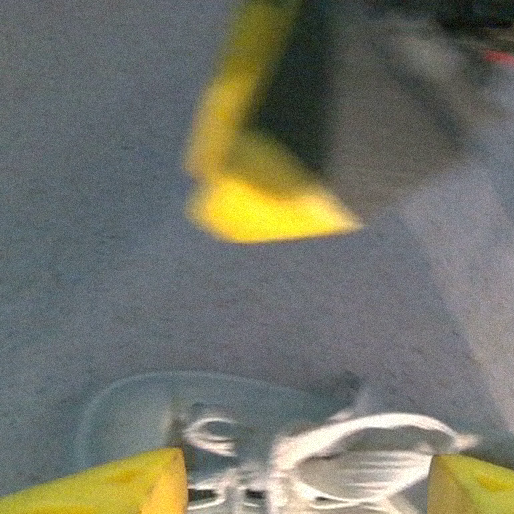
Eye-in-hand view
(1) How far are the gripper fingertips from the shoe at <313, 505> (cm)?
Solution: 11.9 cm
